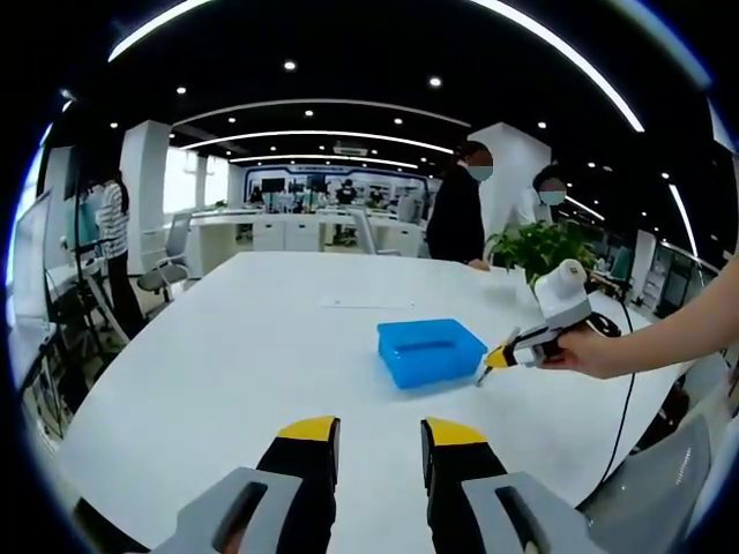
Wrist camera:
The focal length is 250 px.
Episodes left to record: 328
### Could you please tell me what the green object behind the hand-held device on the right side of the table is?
A leafy green plant.

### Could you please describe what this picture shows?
A fisheye view of a bright office with a dark ceiling, where a pair of yellow-tipped gripper jaws faces a large white table and several people are around the room.

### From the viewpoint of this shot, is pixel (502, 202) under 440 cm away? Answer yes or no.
yes

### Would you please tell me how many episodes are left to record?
There are 328 episodes left to record.

